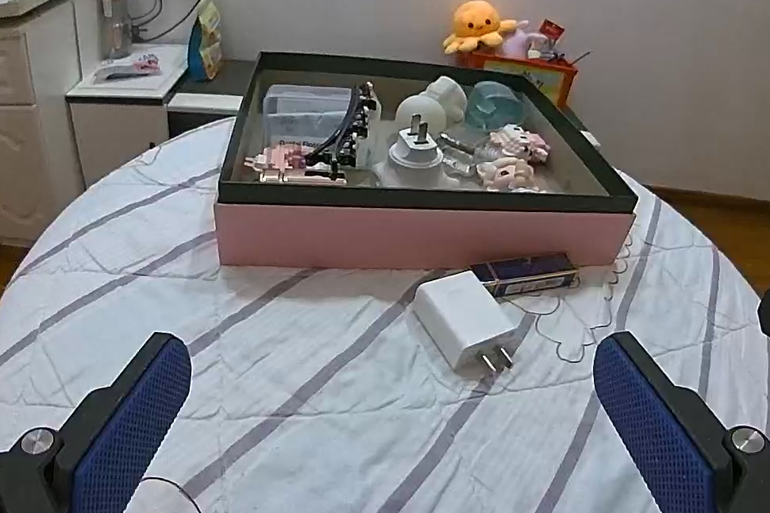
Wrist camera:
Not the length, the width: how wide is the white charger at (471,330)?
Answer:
~4.2 centimetres
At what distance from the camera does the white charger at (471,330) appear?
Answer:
~25.0 centimetres
